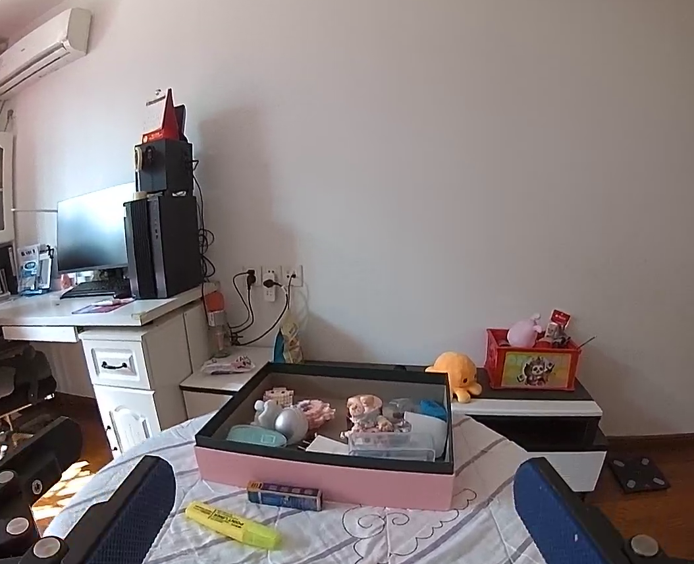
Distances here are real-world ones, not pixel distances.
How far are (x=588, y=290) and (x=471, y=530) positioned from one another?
1425mm

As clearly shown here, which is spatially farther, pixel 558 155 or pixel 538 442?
pixel 558 155

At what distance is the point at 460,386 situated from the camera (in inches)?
50.28

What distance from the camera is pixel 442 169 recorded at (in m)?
1.476

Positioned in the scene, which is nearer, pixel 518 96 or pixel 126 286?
pixel 518 96

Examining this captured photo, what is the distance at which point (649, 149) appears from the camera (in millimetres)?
1304

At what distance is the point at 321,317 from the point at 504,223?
2.657ft

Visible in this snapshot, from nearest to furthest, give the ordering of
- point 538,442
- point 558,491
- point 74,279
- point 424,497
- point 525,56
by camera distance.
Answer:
1. point 558,491
2. point 424,497
3. point 538,442
4. point 525,56
5. point 74,279

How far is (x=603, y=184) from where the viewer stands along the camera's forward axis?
4.495ft

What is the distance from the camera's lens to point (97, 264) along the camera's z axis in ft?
5.214

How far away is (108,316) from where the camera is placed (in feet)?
3.865

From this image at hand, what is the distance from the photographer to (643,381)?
4.705 ft

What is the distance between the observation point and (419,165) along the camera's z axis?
148.7cm

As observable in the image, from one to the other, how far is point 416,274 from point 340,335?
0.391m

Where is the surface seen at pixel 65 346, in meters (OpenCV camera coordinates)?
(-1.636, 0.308, 1.931)

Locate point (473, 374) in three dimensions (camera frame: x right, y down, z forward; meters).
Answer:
(0.428, 0.302, 1.295)

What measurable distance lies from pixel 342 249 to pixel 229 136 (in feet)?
2.228

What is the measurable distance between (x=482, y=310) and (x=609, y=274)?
57.6 centimetres

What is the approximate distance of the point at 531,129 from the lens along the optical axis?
4.572 feet

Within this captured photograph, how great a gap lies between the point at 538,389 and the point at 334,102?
132.4 centimetres

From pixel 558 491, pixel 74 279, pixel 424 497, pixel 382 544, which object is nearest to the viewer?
pixel 558 491

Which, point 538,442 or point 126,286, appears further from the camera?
point 126,286

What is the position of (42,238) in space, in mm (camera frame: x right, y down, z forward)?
(-1727, -324, 1845)
